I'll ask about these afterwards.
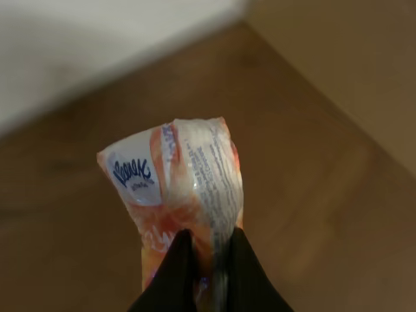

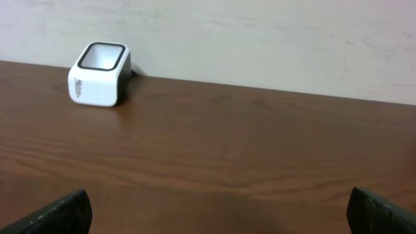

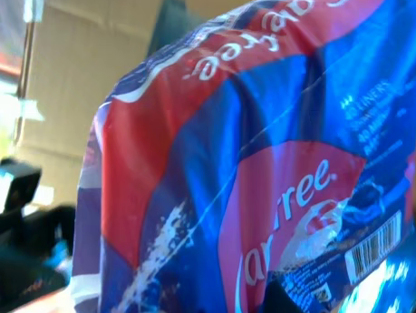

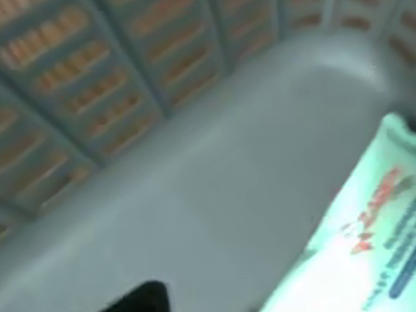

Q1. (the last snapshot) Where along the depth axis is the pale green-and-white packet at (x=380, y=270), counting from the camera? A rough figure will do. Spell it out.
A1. Twenty-five centimetres.

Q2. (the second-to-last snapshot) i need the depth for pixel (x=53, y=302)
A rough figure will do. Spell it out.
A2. Twenty-six centimetres.

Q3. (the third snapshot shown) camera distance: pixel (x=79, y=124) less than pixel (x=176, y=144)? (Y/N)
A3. N.

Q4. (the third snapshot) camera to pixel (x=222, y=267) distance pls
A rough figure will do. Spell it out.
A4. Seven centimetres.

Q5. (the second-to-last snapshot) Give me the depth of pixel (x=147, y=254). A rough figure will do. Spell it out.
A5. Seven centimetres.

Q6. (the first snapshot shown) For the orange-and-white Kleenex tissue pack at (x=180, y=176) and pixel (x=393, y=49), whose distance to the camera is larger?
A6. Pixel (x=393, y=49).

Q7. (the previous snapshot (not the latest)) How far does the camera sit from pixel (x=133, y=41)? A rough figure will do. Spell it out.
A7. Seventy-five centimetres.

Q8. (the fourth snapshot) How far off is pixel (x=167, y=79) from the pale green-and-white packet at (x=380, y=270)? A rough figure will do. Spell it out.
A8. Twelve centimetres.

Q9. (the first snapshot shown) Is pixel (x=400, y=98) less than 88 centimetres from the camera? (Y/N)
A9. Y.

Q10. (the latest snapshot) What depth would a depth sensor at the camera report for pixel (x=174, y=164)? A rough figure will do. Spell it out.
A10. Thirty centimetres.

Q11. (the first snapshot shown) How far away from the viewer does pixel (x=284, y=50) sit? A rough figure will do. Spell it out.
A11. Forty-eight centimetres.

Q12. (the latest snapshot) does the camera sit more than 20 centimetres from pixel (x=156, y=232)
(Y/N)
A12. Y.

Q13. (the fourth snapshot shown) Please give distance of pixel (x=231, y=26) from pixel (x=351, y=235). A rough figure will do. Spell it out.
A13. Ten centimetres.

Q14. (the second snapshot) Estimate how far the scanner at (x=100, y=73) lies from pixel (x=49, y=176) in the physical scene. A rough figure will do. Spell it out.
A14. Nineteen centimetres.

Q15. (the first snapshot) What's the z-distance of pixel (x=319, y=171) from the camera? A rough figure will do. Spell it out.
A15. Forty centimetres.

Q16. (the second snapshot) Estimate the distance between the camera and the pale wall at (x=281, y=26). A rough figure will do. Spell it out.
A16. Fifty-three centimetres.

